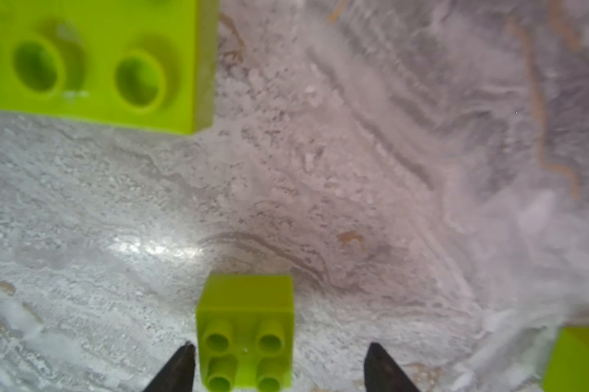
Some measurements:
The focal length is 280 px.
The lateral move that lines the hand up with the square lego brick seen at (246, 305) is 1.0 cm to the left.
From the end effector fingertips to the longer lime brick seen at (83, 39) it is 9.6 cm.
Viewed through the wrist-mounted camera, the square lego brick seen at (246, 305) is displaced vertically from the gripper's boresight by 2.0 cm up.
